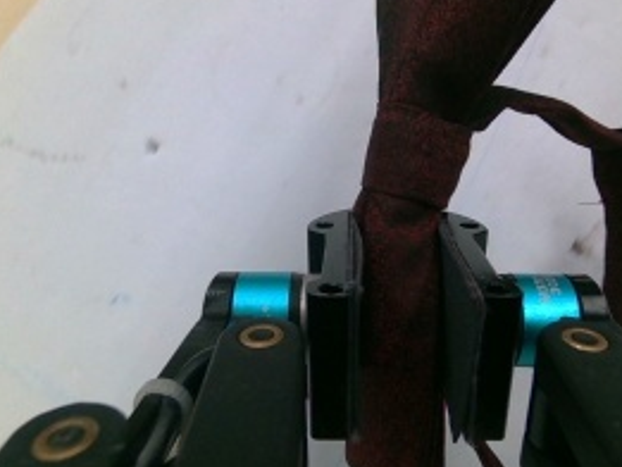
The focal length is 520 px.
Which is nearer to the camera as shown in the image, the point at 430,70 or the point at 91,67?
the point at 430,70

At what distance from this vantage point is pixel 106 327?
182 millimetres

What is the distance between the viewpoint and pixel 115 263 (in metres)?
0.189

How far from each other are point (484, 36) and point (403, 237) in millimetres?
33

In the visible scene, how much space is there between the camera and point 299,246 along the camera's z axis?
0.178 metres

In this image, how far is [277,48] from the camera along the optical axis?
0.677 ft

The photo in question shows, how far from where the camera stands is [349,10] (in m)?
0.206

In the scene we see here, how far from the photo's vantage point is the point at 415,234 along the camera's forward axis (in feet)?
0.272

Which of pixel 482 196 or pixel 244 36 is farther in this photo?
pixel 244 36

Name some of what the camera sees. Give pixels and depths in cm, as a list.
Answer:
- dark red necktie (411, 170): 8.1 cm

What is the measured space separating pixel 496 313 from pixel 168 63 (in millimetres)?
185

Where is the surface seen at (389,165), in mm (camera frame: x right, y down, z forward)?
(13, -11, 82)

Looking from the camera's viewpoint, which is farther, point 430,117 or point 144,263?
point 144,263

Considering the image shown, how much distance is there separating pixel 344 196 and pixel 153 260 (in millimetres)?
71

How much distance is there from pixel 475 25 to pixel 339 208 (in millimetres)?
107

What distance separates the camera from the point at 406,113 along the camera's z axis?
0.080 meters

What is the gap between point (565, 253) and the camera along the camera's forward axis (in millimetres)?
160

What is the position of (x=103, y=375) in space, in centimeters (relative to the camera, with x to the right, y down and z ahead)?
(-6.8, 4.7, 17.6)
